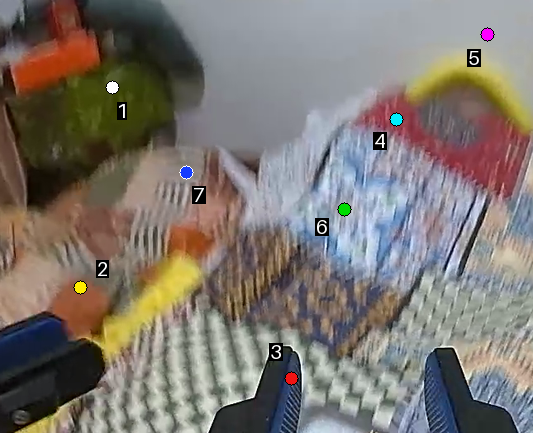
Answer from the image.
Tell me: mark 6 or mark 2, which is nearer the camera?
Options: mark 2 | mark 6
mark 6
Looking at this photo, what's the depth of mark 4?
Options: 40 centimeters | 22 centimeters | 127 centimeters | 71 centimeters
71 centimeters
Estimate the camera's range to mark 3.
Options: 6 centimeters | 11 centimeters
11 centimeters
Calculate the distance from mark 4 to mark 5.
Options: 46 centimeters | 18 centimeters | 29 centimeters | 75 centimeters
75 centimeters
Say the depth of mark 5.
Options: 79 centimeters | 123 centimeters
123 centimeters
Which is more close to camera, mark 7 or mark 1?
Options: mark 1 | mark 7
mark 7
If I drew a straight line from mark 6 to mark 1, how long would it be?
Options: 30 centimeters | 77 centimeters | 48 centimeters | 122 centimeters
122 centimeters
